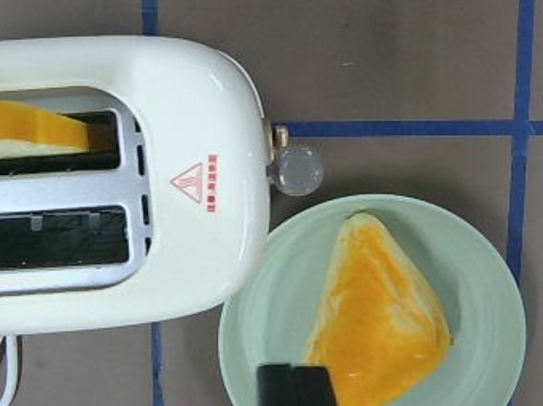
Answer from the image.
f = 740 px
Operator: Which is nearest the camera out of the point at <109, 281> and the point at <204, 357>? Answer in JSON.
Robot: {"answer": "point at <109, 281>"}
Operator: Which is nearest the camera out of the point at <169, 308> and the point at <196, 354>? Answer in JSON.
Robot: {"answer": "point at <169, 308>"}
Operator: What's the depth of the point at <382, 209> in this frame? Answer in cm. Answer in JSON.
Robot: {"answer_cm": 48.0}
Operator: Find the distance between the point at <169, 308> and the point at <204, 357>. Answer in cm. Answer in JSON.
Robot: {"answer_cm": 19.4}
